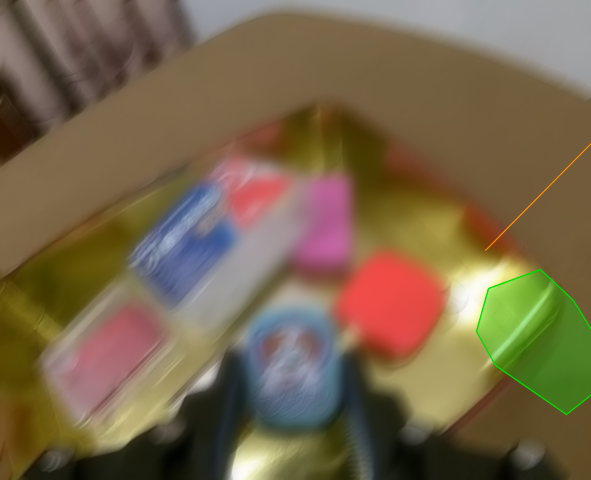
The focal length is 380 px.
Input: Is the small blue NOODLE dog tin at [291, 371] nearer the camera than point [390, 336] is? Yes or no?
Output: yes
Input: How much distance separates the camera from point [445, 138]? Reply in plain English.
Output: I'd say 21.5 centimetres.
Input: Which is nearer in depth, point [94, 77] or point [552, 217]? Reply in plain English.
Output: Going with point [552, 217].
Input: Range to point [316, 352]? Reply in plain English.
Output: 11.1 centimetres from the camera.
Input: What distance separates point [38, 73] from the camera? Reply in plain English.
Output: Approximately 55.2 centimetres.
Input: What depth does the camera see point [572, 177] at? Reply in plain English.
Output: 17.7 centimetres.
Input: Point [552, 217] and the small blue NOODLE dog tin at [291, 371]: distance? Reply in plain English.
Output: 16.0 centimetres
